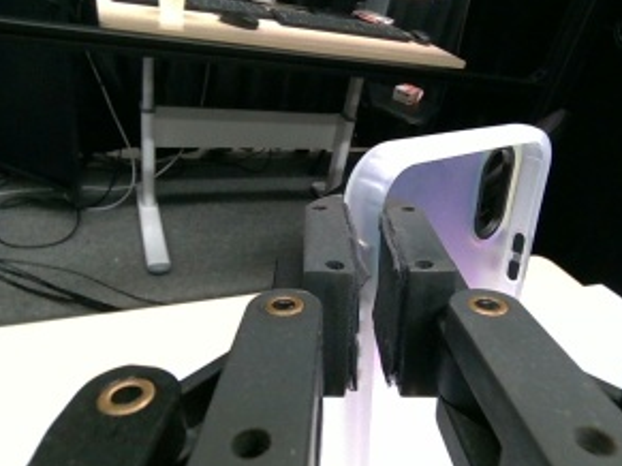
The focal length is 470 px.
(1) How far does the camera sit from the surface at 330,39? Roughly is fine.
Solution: Roughly 1.2 m.
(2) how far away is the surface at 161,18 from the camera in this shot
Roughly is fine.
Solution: Roughly 1.1 m.
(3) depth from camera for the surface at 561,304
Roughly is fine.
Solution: Roughly 0.6 m.
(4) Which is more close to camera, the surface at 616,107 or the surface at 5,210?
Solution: The surface at 616,107.
